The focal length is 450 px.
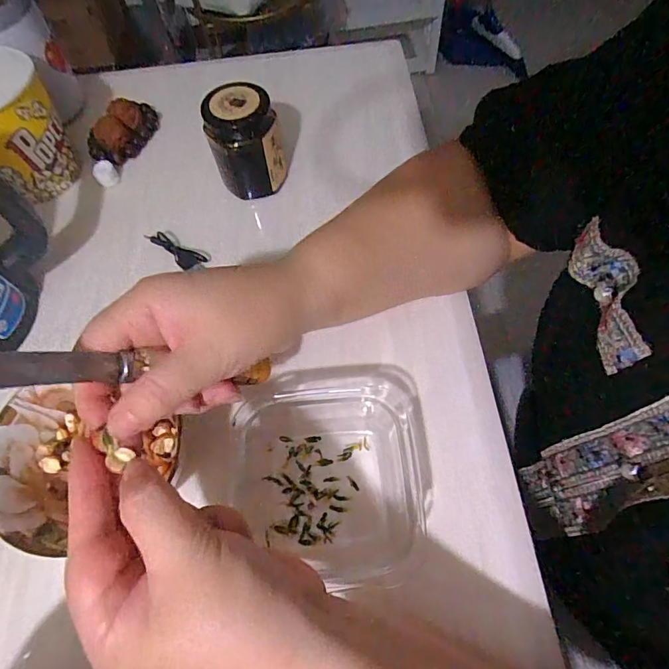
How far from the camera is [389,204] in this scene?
0.316m

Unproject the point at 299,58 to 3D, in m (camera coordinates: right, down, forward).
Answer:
(-0.042, -0.336, 0.543)

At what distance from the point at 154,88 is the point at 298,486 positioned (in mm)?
495

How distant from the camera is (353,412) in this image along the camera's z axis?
330 millimetres

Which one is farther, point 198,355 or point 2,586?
point 2,586

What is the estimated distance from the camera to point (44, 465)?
0.300m

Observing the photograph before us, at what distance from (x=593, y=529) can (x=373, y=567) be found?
7.33 inches

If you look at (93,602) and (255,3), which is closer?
(93,602)

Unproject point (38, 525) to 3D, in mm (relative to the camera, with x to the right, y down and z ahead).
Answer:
(-180, 116, 271)

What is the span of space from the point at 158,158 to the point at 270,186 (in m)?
0.151

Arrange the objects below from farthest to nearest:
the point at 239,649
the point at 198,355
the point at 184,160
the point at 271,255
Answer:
the point at 184,160
the point at 271,255
the point at 198,355
the point at 239,649

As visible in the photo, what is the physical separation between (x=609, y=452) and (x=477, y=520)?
0.374ft

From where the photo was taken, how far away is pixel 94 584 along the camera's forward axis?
0.182 m

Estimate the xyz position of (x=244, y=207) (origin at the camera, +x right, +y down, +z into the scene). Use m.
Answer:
(-0.089, -0.126, 0.441)

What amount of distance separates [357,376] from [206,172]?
294 millimetres

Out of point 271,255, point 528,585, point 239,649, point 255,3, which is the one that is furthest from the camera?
point 255,3

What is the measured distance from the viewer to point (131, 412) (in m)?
0.212

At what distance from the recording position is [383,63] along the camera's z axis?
538 millimetres

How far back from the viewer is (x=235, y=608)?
6.84 inches

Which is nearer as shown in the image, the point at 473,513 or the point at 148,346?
the point at 148,346

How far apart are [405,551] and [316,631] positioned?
12.2 cm

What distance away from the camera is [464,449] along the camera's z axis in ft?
1.086

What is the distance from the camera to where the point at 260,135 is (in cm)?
38.5
